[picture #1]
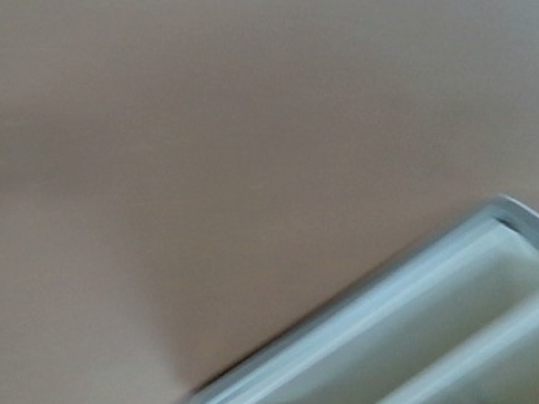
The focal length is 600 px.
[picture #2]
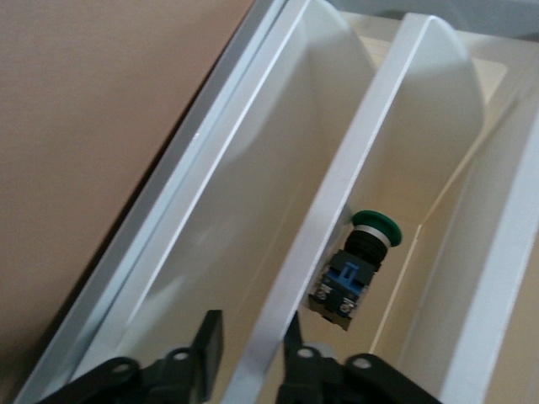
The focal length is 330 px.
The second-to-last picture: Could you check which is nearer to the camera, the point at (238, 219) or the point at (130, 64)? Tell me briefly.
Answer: The point at (130, 64), it seems.
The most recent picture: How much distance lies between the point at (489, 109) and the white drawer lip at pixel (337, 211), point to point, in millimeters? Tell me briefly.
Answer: approx 138 millimetres
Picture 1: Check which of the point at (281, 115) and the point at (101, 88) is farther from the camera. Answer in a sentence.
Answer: My answer is the point at (281, 115).
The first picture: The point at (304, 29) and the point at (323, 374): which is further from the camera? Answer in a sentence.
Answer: The point at (323, 374) is further away.
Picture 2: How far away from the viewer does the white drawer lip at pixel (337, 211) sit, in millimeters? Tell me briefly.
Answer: Approximately 144 millimetres.
